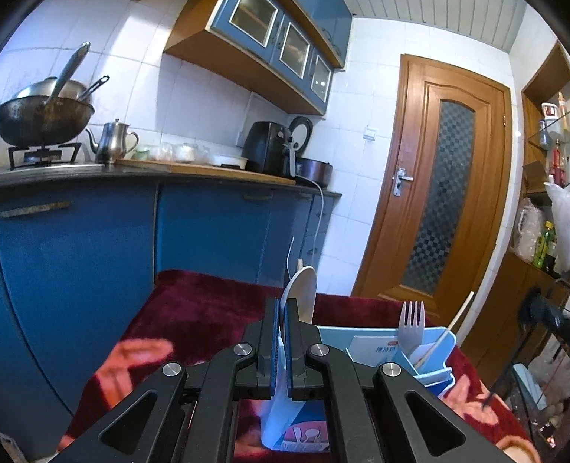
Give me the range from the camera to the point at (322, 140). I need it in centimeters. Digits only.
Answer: 152.3
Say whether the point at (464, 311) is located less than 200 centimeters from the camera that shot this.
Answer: Yes.
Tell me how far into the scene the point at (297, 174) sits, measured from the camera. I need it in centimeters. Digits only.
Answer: 132.6
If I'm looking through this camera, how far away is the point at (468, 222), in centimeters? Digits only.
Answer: 109.9
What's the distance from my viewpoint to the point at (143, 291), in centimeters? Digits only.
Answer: 46.5
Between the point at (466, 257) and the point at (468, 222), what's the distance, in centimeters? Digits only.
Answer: 22.4
